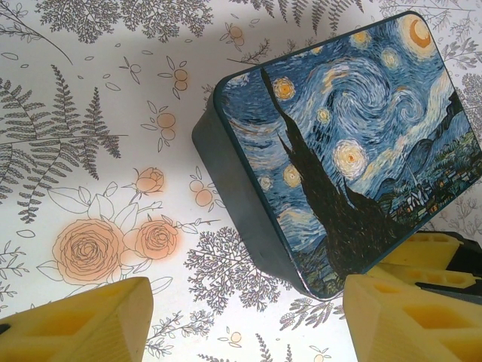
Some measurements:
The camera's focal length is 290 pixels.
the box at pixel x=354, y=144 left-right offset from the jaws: right 62 mm
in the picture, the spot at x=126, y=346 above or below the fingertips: below
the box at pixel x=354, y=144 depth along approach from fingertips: 93 mm
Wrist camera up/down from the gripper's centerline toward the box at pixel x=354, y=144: up
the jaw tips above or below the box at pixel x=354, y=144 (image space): below
